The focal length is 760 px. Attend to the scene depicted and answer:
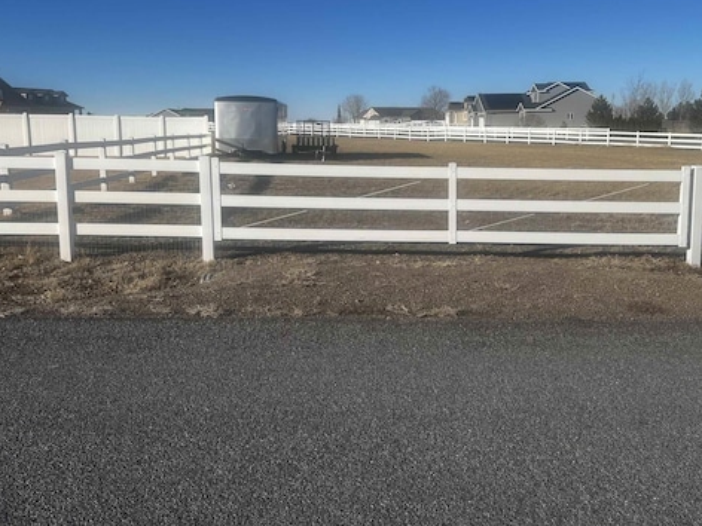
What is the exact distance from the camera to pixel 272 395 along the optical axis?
15.3ft

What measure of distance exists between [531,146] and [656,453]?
170 ft

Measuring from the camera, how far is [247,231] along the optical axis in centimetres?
874

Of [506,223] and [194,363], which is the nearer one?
[194,363]

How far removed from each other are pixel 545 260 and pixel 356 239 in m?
2.22

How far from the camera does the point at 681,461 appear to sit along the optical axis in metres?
3.74

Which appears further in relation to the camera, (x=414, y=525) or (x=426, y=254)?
(x=426, y=254)

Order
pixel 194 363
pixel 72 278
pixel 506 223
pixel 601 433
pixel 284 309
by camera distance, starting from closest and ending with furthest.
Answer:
pixel 601 433, pixel 194 363, pixel 284 309, pixel 72 278, pixel 506 223

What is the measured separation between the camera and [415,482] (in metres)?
3.58

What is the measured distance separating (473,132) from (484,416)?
60289 millimetres

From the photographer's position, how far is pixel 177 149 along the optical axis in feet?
72.7

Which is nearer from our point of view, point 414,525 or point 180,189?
point 414,525

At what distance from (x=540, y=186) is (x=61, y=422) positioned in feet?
56.3

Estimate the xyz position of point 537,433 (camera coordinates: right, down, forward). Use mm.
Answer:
(1009, 919, 4093)

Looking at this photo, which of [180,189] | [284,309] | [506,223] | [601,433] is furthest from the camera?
[180,189]

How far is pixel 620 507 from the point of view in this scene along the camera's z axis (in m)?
3.33

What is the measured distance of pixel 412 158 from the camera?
3583 cm

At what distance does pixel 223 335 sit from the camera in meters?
5.95

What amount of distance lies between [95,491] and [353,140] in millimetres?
65729

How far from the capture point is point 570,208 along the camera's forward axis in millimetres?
8712

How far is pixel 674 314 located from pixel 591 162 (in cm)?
2798

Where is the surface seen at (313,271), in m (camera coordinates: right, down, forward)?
(-0.41, 0.09, 8.27)

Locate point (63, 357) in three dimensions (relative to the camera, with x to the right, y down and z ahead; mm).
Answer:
(-1995, 652, 5442)
